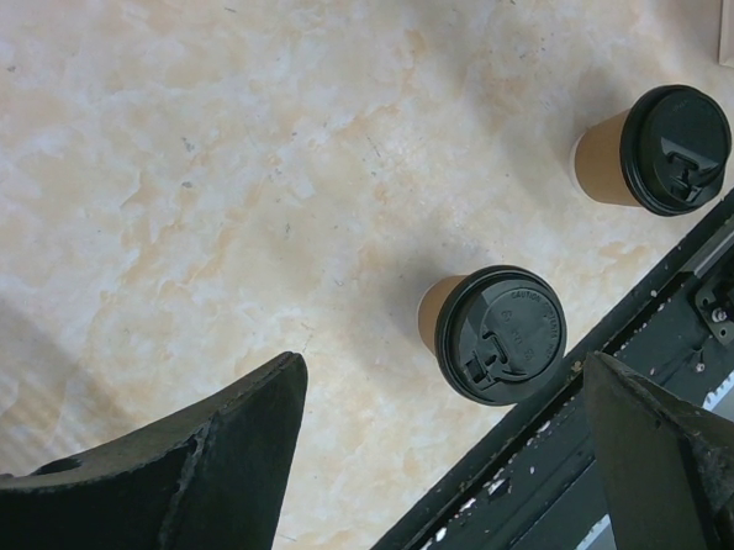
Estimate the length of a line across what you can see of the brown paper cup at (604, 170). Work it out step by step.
Actual span ≈ 6.0 cm
Opposite edges: (599, 123), (609, 203)
Apparent span = √((609 − 599)² + (203 − 123)²) = 81 px
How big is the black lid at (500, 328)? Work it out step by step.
Actual span ≈ 8.4 cm
Opposite edges: (500, 266), (500, 403)
Apparent span = 403 − 266 = 137 px
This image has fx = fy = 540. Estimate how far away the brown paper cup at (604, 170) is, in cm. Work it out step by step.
Depth = focal length × actual span / apparent span = 540 × 6.0 / 81 = 40.0 cm
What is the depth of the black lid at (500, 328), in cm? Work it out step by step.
Depth = focal length × actual span / apparent span = 540 × 8.4 / 137 = 33.1 cm
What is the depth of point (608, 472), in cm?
12.6
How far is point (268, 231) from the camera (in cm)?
36.7
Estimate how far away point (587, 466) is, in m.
0.48
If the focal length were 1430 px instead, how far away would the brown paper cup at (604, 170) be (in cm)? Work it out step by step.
Depth = focal length × actual span / apparent span = 1430 × 6.0 / 81 = 105.9 cm
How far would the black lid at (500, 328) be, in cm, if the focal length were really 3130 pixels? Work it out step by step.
Depth = focal length × actual span / apparent span = 3130 × 8.4 / 137 = 191.9 cm
